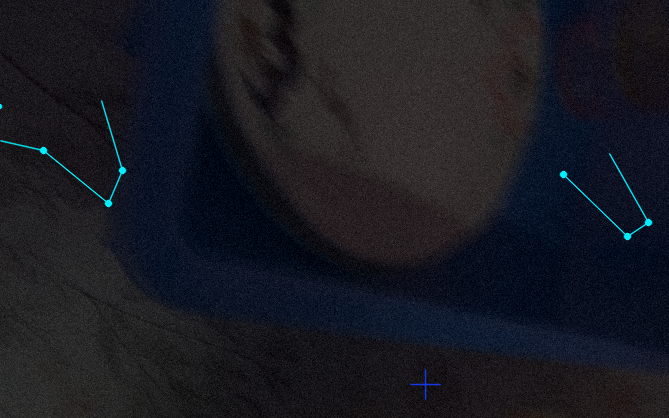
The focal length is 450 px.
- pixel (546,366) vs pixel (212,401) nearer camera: pixel (212,401)
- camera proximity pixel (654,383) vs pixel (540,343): pixel (540,343)
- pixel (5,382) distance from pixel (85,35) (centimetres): 12
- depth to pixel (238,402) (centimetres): 21
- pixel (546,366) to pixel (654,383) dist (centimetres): 24
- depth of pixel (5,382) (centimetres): 15
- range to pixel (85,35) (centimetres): 18
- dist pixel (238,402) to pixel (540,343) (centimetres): 14
